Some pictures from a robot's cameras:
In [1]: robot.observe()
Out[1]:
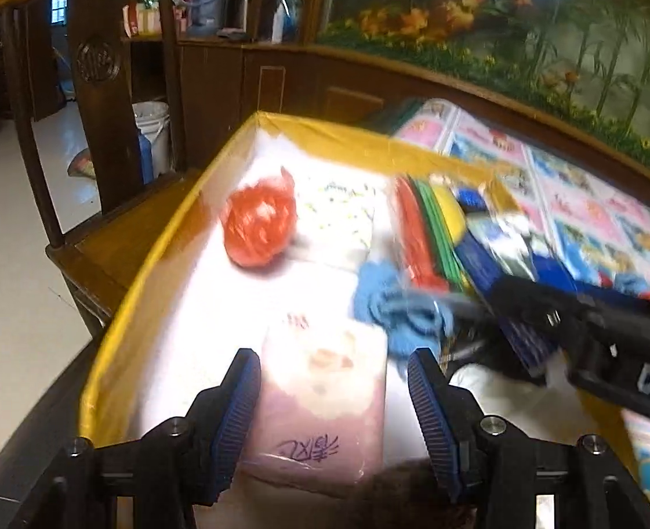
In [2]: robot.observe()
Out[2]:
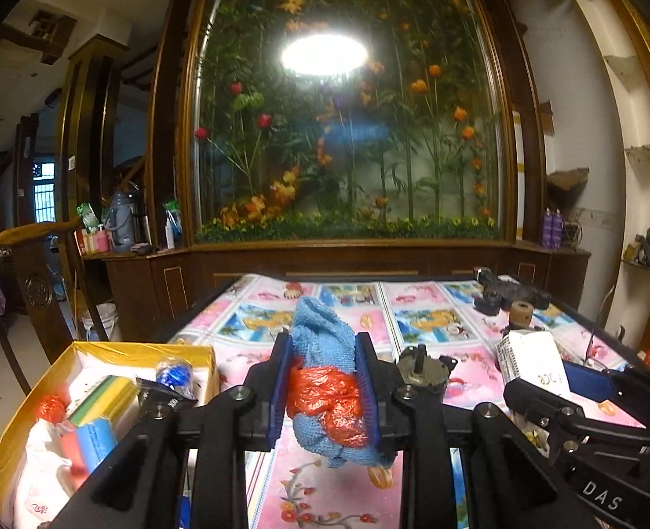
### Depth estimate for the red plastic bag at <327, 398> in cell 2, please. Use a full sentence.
Measured from the camera, the red plastic bag at <327, 398> in cell 2 is 0.095m away.

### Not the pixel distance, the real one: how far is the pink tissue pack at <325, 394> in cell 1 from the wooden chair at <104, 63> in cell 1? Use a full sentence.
In the real scene, the pink tissue pack at <325, 394> in cell 1 and the wooden chair at <104, 63> in cell 1 are separated by 0.724m, point to point.

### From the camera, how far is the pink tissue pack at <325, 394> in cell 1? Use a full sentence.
The picture puts the pink tissue pack at <325, 394> in cell 1 at a depth of 0.132m.

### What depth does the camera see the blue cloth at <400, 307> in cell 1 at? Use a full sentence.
From where the picture was taken, the blue cloth at <400, 307> in cell 1 is about 0.161m away.

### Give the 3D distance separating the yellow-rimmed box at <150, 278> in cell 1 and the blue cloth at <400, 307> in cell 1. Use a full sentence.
Going straight from the yellow-rimmed box at <150, 278> in cell 1 to the blue cloth at <400, 307> in cell 1 covers 0.113m.

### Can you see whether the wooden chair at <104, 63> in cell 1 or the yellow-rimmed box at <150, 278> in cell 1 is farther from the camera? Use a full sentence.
Comparing how far the wooden chair at <104, 63> in cell 1 and the yellow-rimmed box at <150, 278> in cell 1 are from the camera, the farther is the wooden chair.

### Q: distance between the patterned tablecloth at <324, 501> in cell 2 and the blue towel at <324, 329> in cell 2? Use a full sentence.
distance from the patterned tablecloth at <324, 501> in cell 2 to the blue towel at <324, 329> in cell 2 is roughly 0.162m

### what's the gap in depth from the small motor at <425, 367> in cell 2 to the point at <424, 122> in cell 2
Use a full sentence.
The front-to-back separation from the small motor at <425, 367> in cell 2 back to the point at <424, 122> in cell 2 is 0.988m.

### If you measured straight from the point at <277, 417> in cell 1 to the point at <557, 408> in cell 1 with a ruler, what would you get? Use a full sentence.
The Euclidean distance from the point at <277, 417> in cell 1 to the point at <557, 408> in cell 1 measures 0.145m.

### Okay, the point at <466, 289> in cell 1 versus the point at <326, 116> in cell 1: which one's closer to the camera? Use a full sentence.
For the point at <466, 289> in cell 1 versus the point at <326, 116> in cell 1, closer to the camera is the point at <466, 289> in cell 1.

